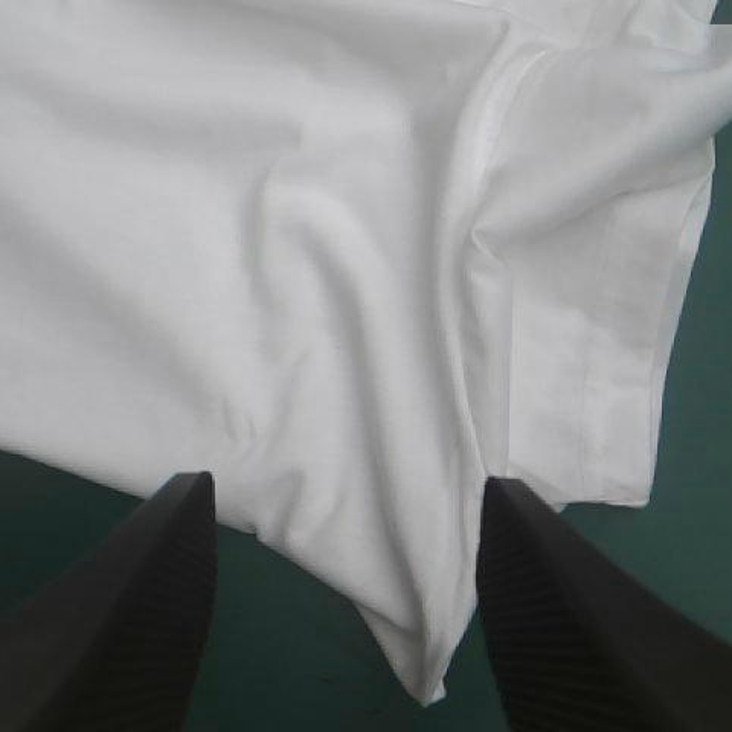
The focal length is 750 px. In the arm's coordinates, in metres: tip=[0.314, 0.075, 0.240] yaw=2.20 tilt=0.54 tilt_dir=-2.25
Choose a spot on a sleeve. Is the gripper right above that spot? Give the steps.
Sleeve: at (615, 305)
Spot straight below the gripper: (402, 487)
Error right in the image ≈ 0.075 m
Error up in the image ≈ 0.066 m
Image right, in the arm's axes = (cos(yaw), sin(yaw)) = (cos(2.20), sin(2.20)) = (-0.589, 0.808)
Image up, in the arm's axes = (-sin(yaw), cos(yaw)) = (-0.808, -0.589)
Move = error right × image right + error up × image up = 0.075 × (-0.589, 0.808) + 0.066 × (-0.808, -0.589) = (-0.098, 0.022) m
Target = tip + move = (0.314, 0.075) + (-0.098, 0.022) = (0.216, 0.097) m
Length of the move = √((-0.098)² + 0.022²) = 0.100 m
Lined up (within 0.02 m)? 0.100 ≥ 0.02, so no
